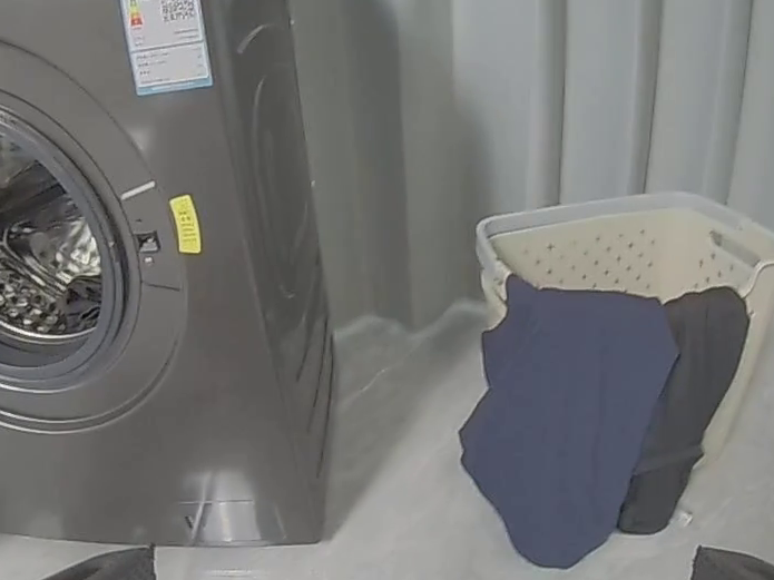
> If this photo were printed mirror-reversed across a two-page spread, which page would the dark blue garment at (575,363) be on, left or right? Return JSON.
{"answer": "left"}
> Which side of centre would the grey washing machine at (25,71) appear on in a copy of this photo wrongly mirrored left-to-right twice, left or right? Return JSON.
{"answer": "left"}
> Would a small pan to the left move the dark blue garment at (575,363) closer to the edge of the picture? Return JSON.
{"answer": "yes"}
